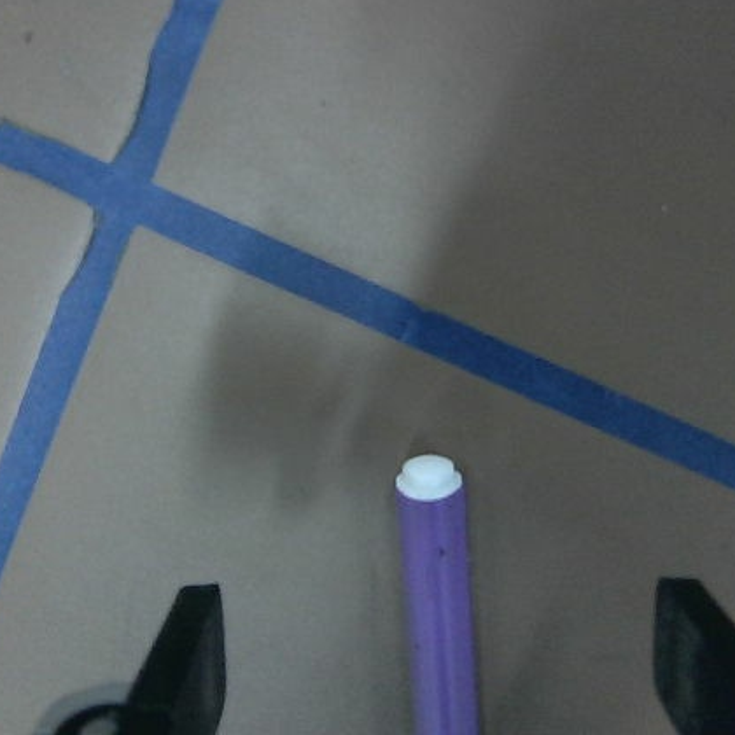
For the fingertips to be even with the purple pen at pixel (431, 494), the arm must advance 2.2 centimeters.
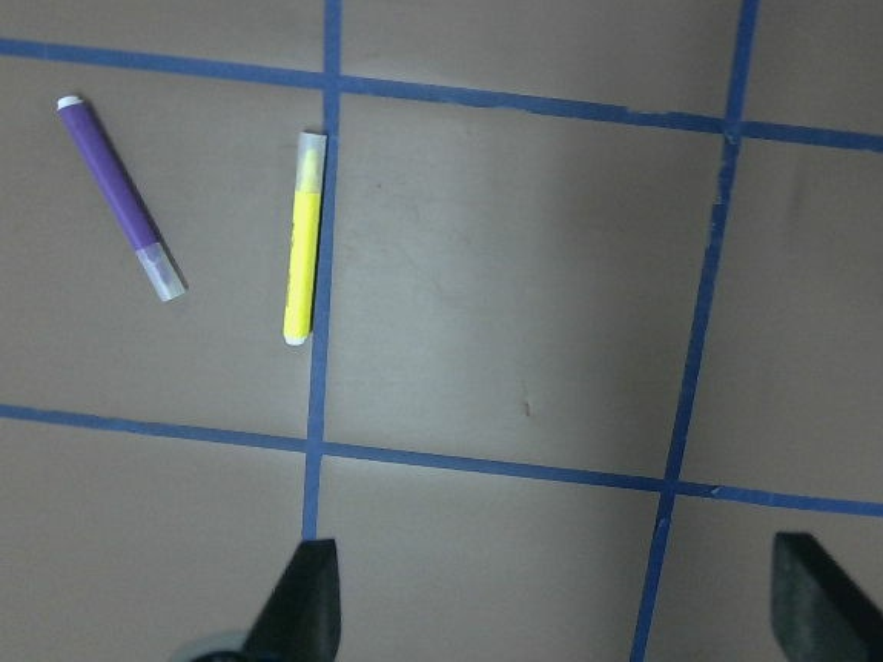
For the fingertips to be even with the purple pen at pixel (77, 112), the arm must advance 27.3 centimeters.
